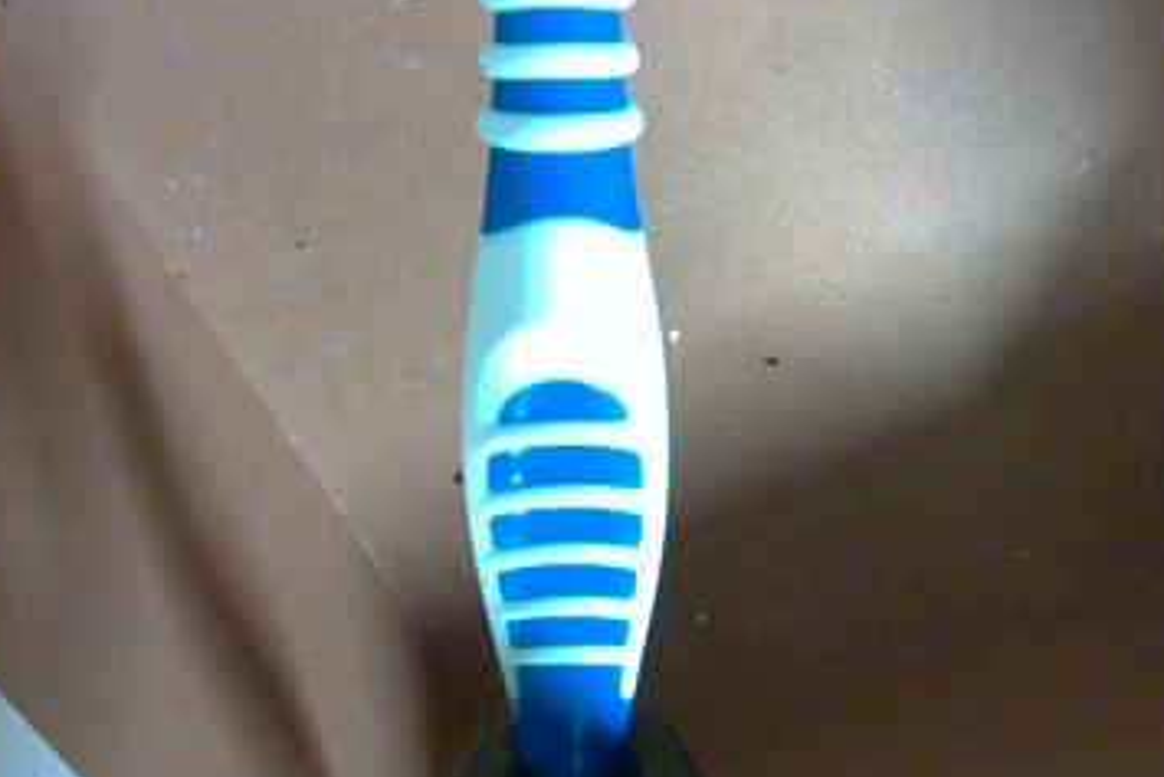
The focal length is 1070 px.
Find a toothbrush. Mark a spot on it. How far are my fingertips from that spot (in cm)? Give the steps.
Where the fingertips would meet: pixel (574, 775), depth ≈ 9.5 cm
Toothbrush: pixel (565, 424), depth ≈ 7.8 cm
Forward = object depth − fingertip depth = 7.8 − 9.5 = -1.7 cm
Right of the fingertips ≈ 0.0 cm
Down from the fingertips ≈ -3.2 cm
Distance = √(forward² + right² + down²) = √((-1.7)² + 0.0² + (-3.2)²) = 3.6 cm
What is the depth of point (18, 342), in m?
0.130
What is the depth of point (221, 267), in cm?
16.9
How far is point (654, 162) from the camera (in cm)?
16.2
